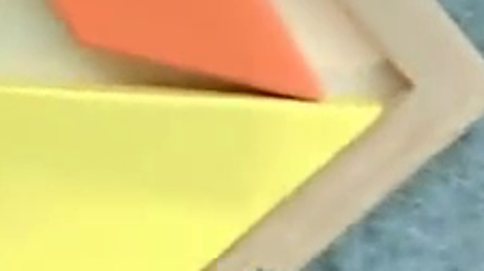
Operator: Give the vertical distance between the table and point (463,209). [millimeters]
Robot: 0
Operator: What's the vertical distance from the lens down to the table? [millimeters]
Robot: 143
